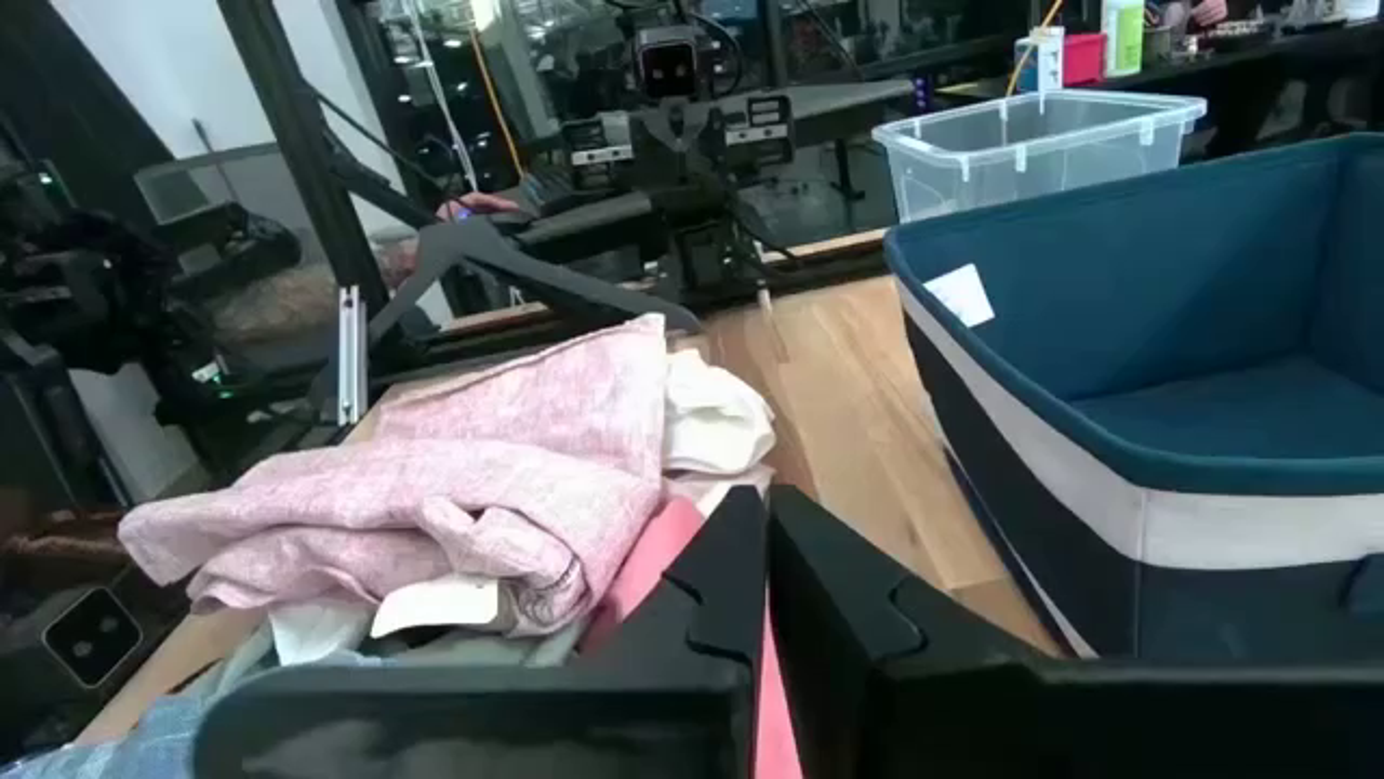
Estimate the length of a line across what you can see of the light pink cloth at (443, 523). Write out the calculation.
Actual span ~ 25.2 cm
Edges: (197, 605), (659, 453)
Span in pixels = sqrt((659 - 197)**2 + (605 - 453)**2) = 486 px
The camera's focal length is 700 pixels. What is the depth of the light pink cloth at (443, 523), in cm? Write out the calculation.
Depth = focal length * actual span / span in pixels = 700 * 25.2 / 486 = 36.3 cm
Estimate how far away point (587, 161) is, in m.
0.56
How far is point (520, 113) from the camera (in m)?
3.46
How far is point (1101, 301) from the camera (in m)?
0.43
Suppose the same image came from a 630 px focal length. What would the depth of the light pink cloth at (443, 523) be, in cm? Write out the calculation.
Depth = focal length * actual span / span in pixels = 630 * 25.2 / 486 = 32.7 cm
